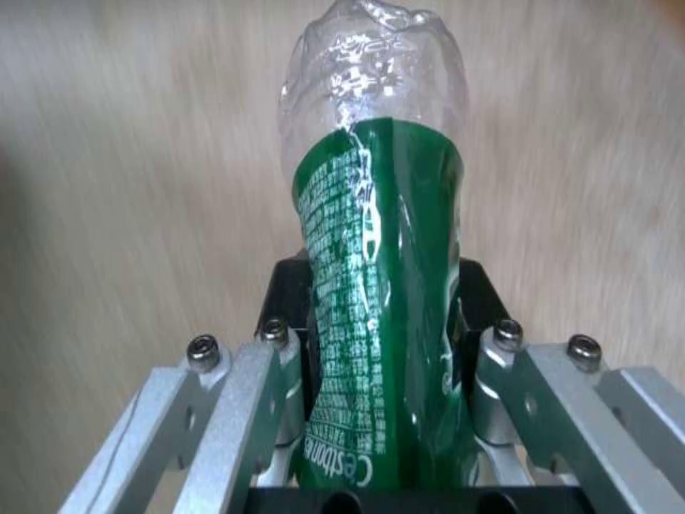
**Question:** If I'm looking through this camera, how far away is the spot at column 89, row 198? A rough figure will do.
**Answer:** 0.27 m, roughly.

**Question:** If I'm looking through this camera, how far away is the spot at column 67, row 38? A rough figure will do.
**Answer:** 0.31 m, roughly.

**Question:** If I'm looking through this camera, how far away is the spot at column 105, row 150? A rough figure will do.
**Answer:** 0.27 m, roughly.

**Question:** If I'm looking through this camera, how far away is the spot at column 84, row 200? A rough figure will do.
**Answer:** 0.27 m, roughly.

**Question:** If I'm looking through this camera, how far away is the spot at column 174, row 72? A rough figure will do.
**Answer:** 0.31 m, roughly.

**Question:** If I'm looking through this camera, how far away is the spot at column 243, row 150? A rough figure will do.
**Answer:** 0.29 m, roughly.

